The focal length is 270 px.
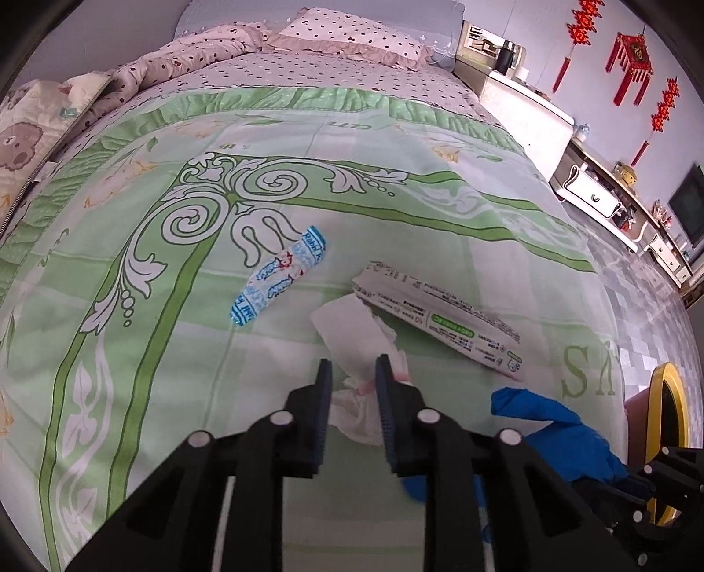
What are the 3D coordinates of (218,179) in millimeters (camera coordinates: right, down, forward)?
(-144, -130, 244)

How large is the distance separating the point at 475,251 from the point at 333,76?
0.776m

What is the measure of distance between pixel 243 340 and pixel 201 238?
10.5 centimetres

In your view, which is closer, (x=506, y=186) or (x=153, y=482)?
(x=153, y=482)

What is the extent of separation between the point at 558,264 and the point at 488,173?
0.164 metres

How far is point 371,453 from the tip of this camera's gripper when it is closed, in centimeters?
5.2

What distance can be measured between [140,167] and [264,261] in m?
0.276

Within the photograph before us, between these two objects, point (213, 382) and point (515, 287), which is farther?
point (515, 287)

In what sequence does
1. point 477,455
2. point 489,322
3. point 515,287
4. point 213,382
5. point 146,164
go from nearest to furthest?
1. point 477,455
2. point 213,382
3. point 489,322
4. point 515,287
5. point 146,164

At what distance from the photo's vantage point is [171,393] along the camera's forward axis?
0.131 m

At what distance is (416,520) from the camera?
0.366 feet

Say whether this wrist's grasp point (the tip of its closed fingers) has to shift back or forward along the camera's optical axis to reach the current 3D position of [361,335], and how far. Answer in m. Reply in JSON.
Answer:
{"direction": "forward", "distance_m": 0.020}

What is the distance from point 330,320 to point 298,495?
0.334 ft

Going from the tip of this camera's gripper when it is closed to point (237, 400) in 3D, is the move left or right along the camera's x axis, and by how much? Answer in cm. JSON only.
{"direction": "left", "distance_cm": 6.5}

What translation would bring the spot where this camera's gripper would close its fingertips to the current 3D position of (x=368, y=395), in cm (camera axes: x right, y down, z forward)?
(0.9, 1.4, 0.1)

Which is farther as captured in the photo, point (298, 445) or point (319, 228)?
point (319, 228)

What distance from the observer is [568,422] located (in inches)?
3.85

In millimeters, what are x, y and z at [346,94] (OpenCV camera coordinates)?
(-11, -422, 439)

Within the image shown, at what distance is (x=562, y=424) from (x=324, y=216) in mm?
233

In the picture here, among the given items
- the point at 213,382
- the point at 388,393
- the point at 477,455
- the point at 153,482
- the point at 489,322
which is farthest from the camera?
the point at 489,322

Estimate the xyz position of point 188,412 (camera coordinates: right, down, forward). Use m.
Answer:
(-0.096, 0.066, 0.128)

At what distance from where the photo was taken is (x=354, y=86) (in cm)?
53.9

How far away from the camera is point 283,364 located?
0.154 meters

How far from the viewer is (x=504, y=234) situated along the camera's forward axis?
0.239 meters

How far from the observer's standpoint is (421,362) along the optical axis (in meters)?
0.166

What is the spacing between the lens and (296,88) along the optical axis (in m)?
0.462

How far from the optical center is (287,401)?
87mm
